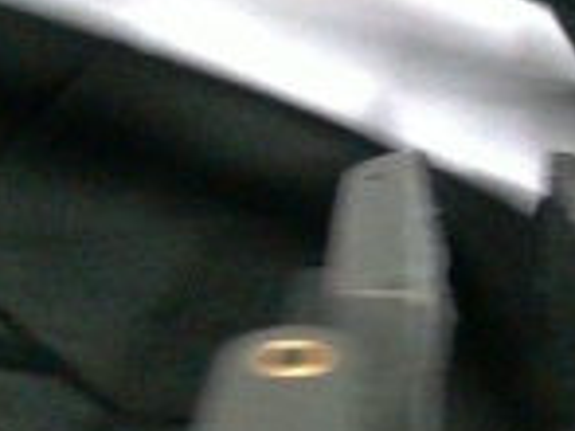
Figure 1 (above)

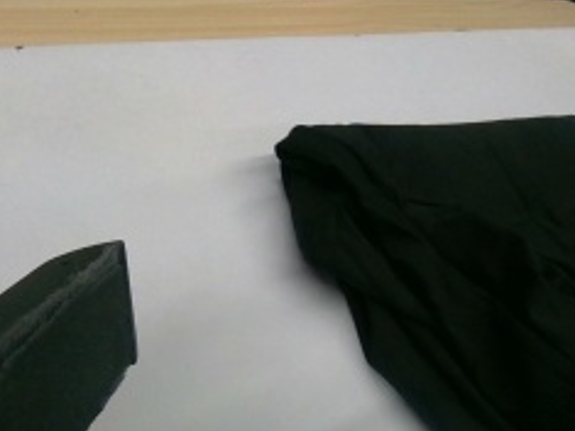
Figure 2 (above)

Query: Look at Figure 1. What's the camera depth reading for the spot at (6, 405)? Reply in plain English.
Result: Its depth is about 8.5 cm.
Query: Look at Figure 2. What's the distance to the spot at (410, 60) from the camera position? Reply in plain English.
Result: About 34.8 cm from the camera.
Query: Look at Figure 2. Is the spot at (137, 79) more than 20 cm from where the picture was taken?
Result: yes
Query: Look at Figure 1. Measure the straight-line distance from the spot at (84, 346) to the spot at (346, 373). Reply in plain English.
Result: About 3.5 cm, straight-line.
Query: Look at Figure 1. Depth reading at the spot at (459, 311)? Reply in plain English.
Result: The camera is 10.5 cm from the spot at (459, 311).
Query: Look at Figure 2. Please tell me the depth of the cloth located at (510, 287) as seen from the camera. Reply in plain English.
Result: Maybe 17.9 cm.
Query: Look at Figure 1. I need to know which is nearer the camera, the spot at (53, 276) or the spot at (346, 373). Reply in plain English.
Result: the spot at (346, 373)
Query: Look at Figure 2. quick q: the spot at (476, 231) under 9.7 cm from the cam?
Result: no
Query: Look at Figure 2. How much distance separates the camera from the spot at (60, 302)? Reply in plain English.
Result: Somewhere near 7.1 cm.
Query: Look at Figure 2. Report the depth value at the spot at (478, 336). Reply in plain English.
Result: It's 17.3 cm away.
